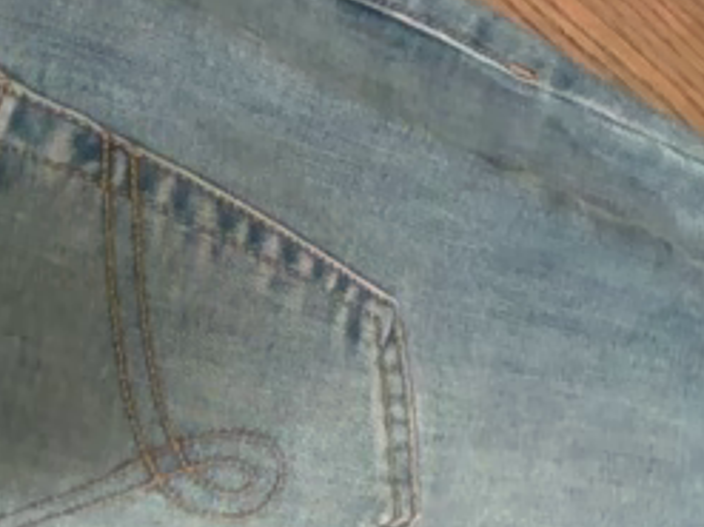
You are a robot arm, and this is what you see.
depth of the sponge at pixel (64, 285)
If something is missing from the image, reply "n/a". n/a
From this vantage point, how far off is the stitched back pocket at pixel (112, 405)? If something is missing from the image, reply "n/a". approximately 0.257 m
What's the distance to point (209, 374) from the camera position? approximately 0.264 m
